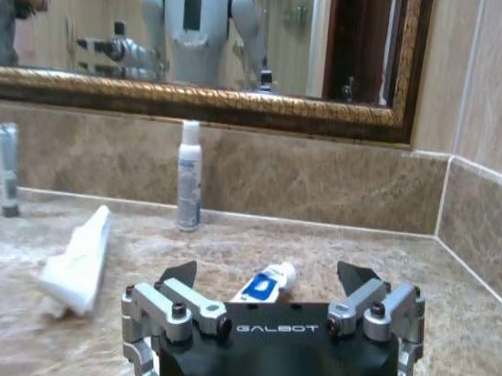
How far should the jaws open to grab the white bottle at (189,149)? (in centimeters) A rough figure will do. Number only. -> 4
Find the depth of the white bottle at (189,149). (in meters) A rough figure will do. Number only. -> 0.49
